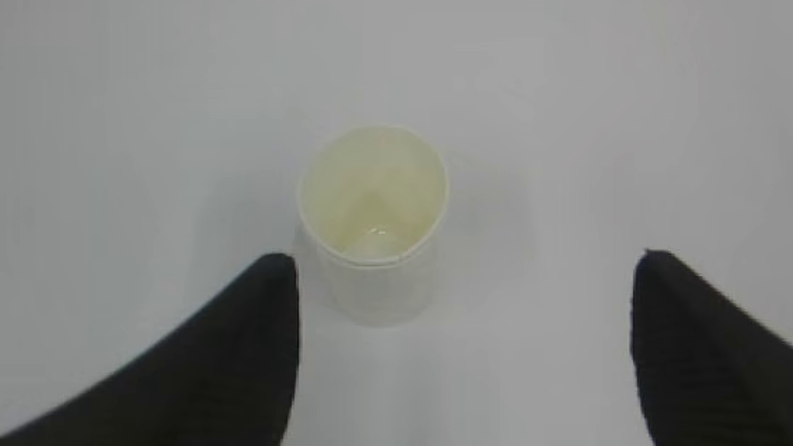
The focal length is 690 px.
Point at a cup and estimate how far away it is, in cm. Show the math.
Pixel: (373, 194)
Endpoints: (373, 126), (373, 324)
Span in pixels = 324 - 126 = 198 px
Actual span ≈ 10.1 cm
Depth = focal length · actual span / span in pixels = 690 · 10.1 / 198 = 35.2 cm
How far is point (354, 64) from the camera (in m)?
0.490
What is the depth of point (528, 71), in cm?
49.3
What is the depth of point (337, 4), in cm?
53.1
